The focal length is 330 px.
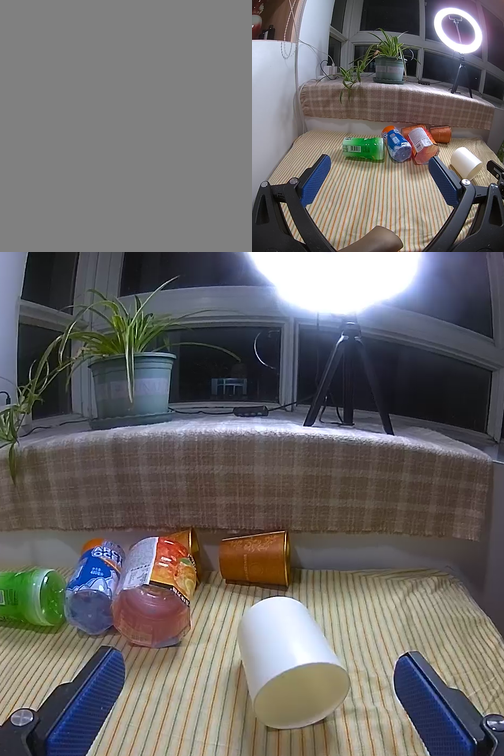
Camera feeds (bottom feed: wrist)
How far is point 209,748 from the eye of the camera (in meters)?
0.20

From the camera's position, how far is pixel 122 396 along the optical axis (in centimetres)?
47.1

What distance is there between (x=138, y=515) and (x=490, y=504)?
0.52 m

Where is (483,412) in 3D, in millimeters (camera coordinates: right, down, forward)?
(936, -415, 1082)

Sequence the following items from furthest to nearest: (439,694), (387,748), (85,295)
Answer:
(85,295) → (387,748) → (439,694)

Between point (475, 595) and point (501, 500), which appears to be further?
point (475, 595)

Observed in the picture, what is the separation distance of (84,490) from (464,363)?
133.0 cm

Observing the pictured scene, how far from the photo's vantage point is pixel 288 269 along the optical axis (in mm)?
411

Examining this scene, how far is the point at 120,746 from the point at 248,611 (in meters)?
0.16

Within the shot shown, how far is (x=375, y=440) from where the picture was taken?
0.40 metres

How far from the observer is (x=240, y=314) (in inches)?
38.79

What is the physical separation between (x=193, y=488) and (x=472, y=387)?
1.23 m

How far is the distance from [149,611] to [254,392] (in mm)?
989

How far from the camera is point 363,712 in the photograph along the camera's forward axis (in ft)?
0.73

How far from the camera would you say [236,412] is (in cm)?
61.4

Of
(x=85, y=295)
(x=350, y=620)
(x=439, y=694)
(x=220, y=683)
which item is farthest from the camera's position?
(x=85, y=295)

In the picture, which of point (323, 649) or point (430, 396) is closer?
point (323, 649)

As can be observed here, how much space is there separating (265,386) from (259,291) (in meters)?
0.35

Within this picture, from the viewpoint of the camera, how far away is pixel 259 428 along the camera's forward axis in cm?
40.4

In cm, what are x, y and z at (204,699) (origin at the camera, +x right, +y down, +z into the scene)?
(-4.2, 16.4, 24.2)

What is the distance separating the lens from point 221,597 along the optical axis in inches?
15.39

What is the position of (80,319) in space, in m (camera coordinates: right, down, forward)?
(-0.581, -0.659, 0.898)

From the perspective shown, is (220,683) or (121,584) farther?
(121,584)
